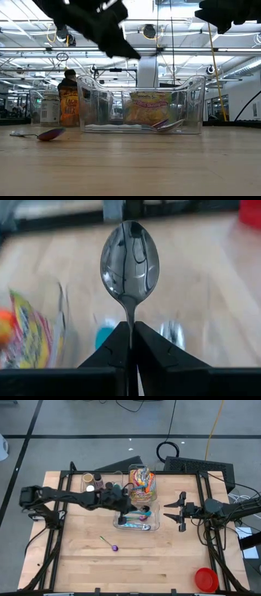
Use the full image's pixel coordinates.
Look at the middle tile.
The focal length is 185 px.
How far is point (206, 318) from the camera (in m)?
0.306
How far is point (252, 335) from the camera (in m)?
0.279
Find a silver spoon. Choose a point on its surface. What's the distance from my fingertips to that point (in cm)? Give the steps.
Where the fingertips would meet: pixel (129, 327), depth ≈ 11.0 cm
Silver spoon: pixel (129, 261), depth ≈ 11.0 cm
Ahead = object depth - fingertip depth = 11.0 - 11.0 = 0.0 cm
Right of the fingertips ≈ 0.0 cm
Down from the fingertips ≈ -3.9 cm
Distance = √(ahead² + right² + down²) = √(0.0² + 0.0² + (-3.9)²) = 3.9 cm
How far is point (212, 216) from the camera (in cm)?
49.2
